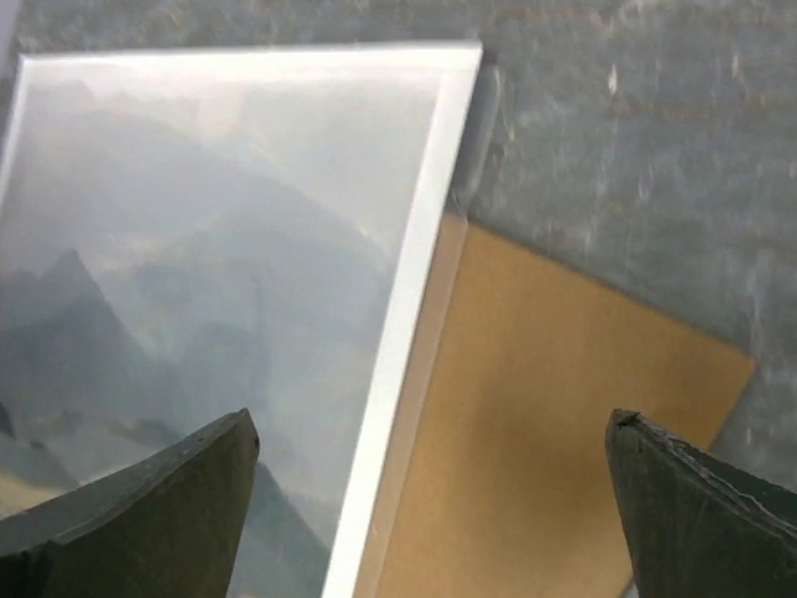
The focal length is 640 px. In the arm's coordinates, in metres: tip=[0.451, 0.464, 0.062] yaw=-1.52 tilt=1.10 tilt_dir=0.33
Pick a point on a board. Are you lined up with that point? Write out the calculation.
Board: pixel (536, 440)
Where the gripper would land if lowered straight down: (502, 429)
Error right in the picture ≈ 0.011 m
Error up in the picture ≈ -0.004 m
Picture right, in the arm's axes = (cos(yaw), sin(yaw)) = (cos(-1.52), sin(-1.52)) = (0.051, -0.999)
Picture up, in the arm's axes = (-sin(yaw), cos(yaw)) = (0.999, 0.051)
Move = error right × picture right + error up × picture up = 0.011 × (0.051, -0.999) + (-0.004) × (0.999, 0.051) = (-0.003, -0.011) m
Target = tip + move = (0.451, 0.464) + (-0.003, -0.011) = (0.448, 0.453) m
Length of the move = √((-0.003)² + (-0.011)²) = 0.011 m
Lined up (within 0.02 m)? 0.011 < 0.02, so yes
